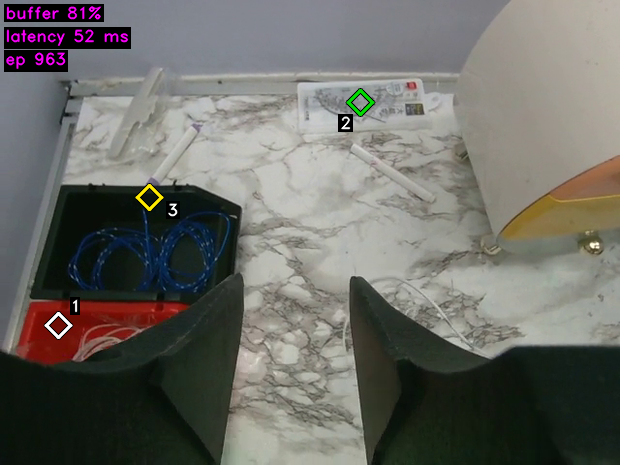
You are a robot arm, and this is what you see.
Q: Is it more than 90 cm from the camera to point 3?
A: No
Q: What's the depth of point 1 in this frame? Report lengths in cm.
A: Approximately 36.8 cm
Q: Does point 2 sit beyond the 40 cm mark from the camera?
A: Yes
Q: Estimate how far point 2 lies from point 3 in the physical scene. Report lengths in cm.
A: Approximately 30.2 cm
